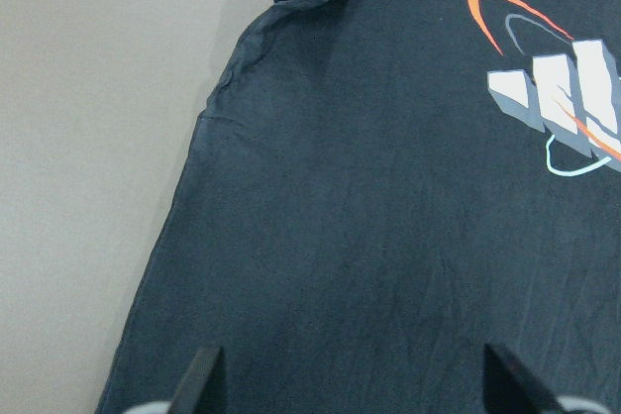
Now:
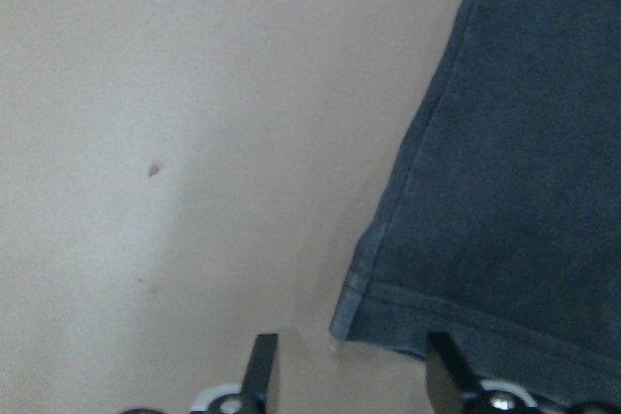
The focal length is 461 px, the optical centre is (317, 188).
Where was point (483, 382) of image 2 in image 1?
on the gripper
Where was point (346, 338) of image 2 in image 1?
out of view
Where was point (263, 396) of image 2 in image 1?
on the gripper
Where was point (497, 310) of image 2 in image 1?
out of view
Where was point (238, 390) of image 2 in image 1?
on the gripper
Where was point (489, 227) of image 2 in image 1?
out of view
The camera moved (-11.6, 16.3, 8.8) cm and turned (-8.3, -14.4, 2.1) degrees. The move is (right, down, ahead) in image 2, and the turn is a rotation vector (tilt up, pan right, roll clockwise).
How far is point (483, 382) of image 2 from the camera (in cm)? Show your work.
In image 1: it moves with the camera, so can't triangulate
Estimated depth ≈ 11.1 cm
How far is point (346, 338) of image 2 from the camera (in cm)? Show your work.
In image 1: out of view, so can't triangulate
Estimated depth ≈ 17.7 cm
